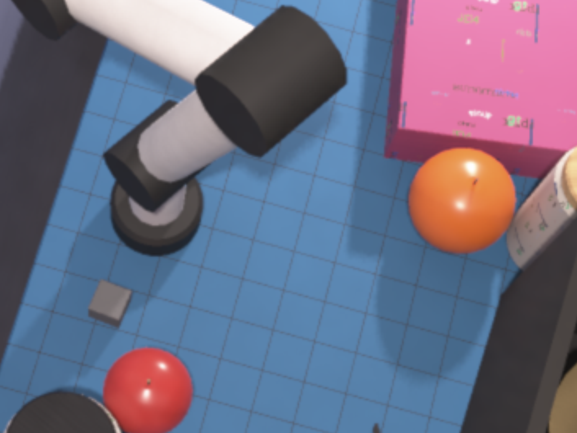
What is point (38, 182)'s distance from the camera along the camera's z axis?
5.352ft

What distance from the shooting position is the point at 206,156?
83.6 centimetres

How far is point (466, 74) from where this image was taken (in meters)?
1.086

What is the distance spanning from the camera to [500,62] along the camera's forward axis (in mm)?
1092

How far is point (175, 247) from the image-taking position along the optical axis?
1.056 meters

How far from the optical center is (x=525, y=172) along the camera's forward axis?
3.678ft

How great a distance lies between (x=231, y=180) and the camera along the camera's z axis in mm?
1099

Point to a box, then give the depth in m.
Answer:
(494, 28), 1.102 m

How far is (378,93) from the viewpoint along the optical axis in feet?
3.740
